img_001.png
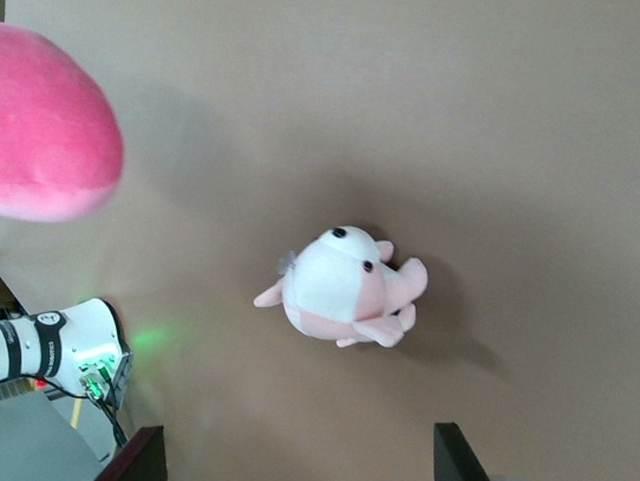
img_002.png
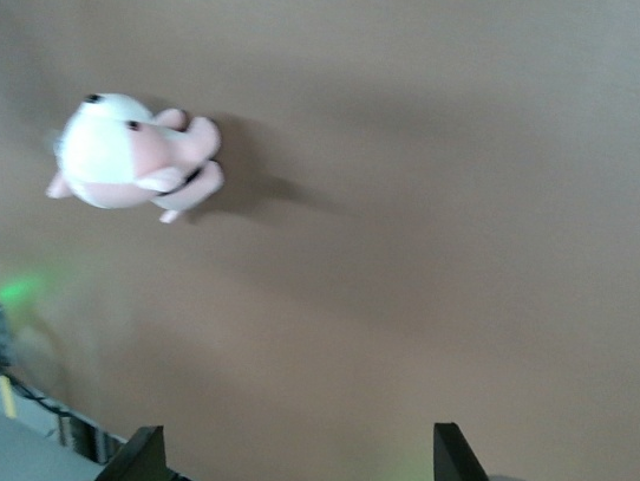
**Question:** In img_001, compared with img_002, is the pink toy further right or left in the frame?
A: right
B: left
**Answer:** A

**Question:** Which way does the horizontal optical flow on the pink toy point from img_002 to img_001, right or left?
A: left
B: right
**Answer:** B

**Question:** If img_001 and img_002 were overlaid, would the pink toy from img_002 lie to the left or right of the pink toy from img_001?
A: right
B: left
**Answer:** B

